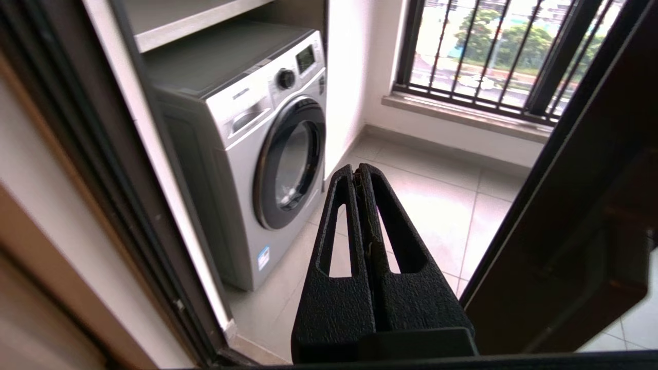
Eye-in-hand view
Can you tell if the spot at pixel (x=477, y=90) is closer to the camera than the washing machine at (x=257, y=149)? No.
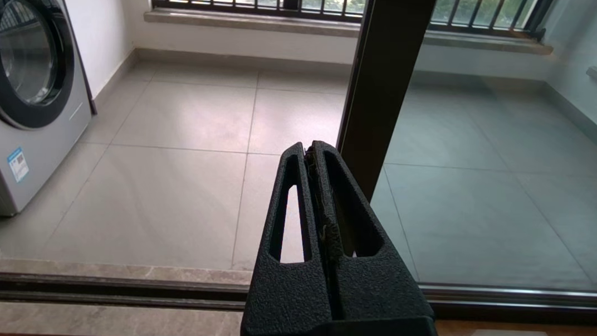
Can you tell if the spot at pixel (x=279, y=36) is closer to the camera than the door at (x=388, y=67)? No.
